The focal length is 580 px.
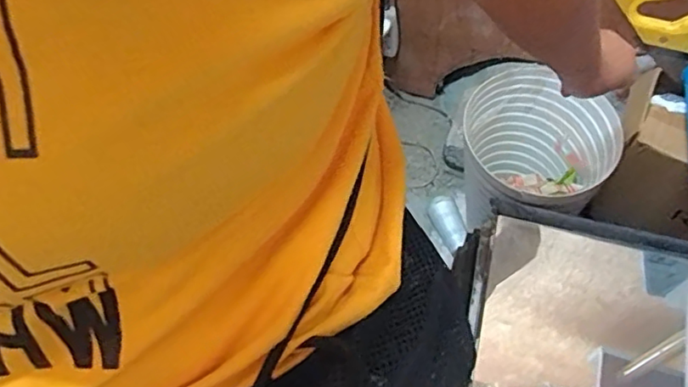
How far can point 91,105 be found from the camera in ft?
0.469

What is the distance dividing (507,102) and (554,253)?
2.357 feet

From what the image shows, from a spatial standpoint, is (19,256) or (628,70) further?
(628,70)

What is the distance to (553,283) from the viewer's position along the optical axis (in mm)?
1564

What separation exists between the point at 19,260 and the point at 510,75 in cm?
75.9

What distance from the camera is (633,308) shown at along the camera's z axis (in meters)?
1.484

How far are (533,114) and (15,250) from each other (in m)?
0.830

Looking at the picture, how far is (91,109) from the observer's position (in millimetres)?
143

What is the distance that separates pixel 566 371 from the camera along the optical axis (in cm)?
211.1

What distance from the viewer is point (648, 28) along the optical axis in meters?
0.723

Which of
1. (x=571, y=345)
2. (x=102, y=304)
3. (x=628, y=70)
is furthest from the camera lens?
(x=571, y=345)

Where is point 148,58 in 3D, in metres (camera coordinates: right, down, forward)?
(-0.046, -0.032, 0.142)

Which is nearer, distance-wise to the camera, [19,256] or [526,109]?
[19,256]

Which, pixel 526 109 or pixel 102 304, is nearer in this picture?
pixel 102 304

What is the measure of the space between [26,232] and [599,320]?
1696 millimetres

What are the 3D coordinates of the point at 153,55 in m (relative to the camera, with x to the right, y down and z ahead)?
(-0.045, -0.033, 0.142)

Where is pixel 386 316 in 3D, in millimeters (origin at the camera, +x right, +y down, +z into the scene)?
(25, 68, 327)

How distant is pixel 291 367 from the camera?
298mm

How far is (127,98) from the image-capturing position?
145 mm

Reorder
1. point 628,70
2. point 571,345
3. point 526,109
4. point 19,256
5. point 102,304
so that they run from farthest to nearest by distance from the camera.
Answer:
point 571,345
point 526,109
point 628,70
point 102,304
point 19,256

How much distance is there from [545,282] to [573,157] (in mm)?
783

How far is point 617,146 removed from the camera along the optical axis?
769 mm

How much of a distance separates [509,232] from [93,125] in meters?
0.627
